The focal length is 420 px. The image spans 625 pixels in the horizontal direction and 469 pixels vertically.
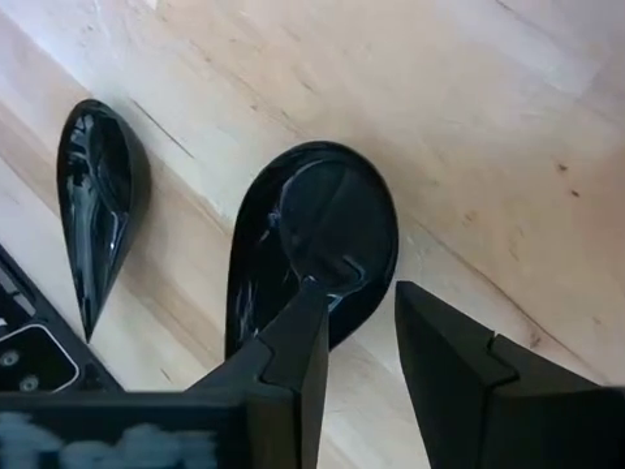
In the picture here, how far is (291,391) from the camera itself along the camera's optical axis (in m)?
0.06

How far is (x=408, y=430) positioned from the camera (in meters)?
0.13

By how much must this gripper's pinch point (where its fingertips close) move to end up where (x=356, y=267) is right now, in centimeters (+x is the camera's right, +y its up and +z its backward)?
(-0.3, 0.9, -0.7)

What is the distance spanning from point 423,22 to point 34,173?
0.21 metres

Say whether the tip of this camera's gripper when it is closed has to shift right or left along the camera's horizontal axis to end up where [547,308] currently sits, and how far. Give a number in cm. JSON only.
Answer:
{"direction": "right", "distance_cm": 4.1}

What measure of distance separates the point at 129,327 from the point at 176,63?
130mm

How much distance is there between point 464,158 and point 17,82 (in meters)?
0.21

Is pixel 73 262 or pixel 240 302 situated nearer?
pixel 240 302

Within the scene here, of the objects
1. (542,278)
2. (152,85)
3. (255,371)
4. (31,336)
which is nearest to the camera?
(255,371)

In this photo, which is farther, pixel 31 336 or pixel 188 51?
pixel 31 336

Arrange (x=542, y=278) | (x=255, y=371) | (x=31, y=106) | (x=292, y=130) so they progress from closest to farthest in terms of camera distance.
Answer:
1. (x=255, y=371)
2. (x=542, y=278)
3. (x=292, y=130)
4. (x=31, y=106)

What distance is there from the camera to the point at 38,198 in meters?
0.22

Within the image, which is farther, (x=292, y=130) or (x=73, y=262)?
(x=73, y=262)

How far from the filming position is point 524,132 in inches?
3.59

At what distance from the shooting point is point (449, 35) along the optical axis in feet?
0.31

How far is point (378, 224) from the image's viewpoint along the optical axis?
11.2 centimetres

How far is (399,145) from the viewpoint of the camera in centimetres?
10.8

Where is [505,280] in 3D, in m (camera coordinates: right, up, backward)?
(0.048, -0.011, -0.103)

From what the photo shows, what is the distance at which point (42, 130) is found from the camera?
0.662ft

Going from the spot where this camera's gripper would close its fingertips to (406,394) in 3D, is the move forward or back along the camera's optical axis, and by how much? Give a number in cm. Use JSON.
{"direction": "forward", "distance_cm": 2.1}

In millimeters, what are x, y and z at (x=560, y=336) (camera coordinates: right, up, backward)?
(60, -25, -99)

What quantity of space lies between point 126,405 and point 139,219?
0.15 meters

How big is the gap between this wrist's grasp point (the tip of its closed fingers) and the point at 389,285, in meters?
0.01

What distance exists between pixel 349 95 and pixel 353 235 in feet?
0.12

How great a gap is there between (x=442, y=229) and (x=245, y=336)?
0.219 feet

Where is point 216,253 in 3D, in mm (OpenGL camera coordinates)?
(-35, -7, -159)

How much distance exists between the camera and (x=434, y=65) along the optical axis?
98mm
